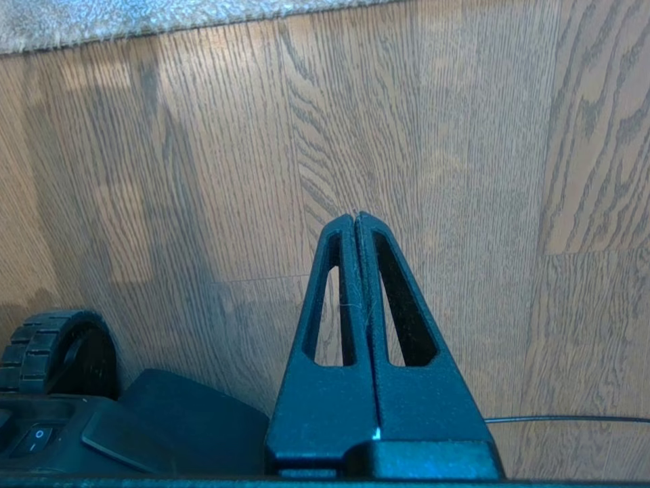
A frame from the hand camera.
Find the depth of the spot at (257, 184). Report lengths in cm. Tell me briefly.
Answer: About 46.5 centimeters.
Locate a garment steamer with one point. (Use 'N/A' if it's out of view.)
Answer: N/A
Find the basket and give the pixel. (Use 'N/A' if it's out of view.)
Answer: N/A
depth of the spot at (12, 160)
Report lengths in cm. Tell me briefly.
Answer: About 46.4 centimeters.
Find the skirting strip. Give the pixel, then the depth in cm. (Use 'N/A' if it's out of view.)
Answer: N/A
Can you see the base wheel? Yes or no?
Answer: yes
